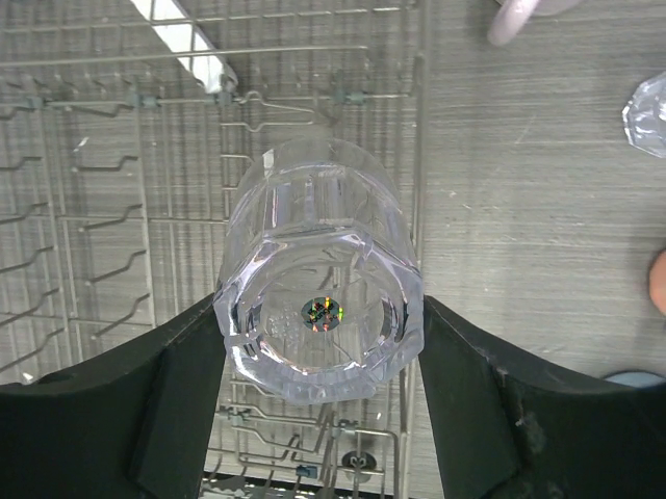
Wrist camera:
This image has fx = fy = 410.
The spot at (290, 115) has a depth from the camera of 383 mm.
Of the spot at (109, 253) and the spot at (559, 278), the lower depth value goes to the spot at (559, 278).
The spot at (287, 388) appears at a camera distance of 132 mm.
The estimated depth of the spot at (409, 119) from the camera is 368 mm.
The spot at (302, 325) lies at a distance from the spot at (109, 253) of about 389 mm.
The spot at (198, 19) appears at a camera distance of 368 mm.
